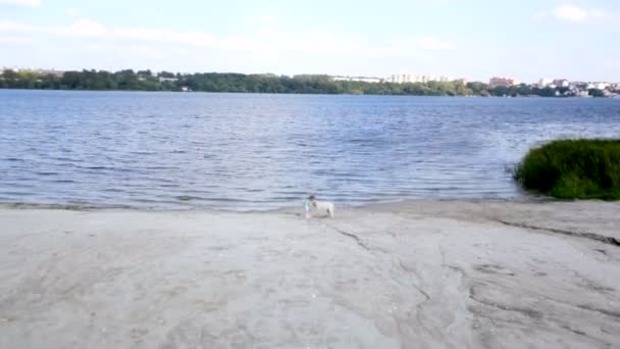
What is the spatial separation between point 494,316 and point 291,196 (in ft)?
46.1

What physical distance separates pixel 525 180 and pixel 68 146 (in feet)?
87.7

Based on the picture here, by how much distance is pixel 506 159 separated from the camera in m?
33.0

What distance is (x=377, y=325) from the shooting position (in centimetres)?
740

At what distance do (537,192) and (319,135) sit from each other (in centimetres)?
3329

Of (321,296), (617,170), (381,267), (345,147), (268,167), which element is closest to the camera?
(321,296)

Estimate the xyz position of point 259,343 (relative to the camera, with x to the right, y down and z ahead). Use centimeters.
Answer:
(-50, 167, 682)

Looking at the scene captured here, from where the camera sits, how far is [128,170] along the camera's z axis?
27.9m

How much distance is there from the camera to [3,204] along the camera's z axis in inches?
706

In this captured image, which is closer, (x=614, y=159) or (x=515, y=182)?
(x=614, y=159)

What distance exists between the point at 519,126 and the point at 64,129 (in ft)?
139

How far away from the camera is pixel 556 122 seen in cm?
7319

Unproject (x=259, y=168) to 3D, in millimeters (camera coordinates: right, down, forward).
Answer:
(-2129, -237, 28969)

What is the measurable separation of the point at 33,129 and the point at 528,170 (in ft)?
143

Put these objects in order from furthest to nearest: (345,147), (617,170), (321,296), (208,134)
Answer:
1. (208,134)
2. (345,147)
3. (617,170)
4. (321,296)

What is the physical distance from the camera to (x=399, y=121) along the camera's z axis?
77188 millimetres

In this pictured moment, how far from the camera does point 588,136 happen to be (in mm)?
46094

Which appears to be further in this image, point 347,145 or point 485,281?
point 347,145

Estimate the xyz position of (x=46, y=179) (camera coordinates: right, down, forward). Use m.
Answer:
(-9.68, 0.17, 25.23)

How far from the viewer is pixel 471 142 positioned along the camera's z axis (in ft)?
148

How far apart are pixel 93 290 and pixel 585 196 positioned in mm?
14092

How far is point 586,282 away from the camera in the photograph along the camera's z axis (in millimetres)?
9195

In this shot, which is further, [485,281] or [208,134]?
[208,134]
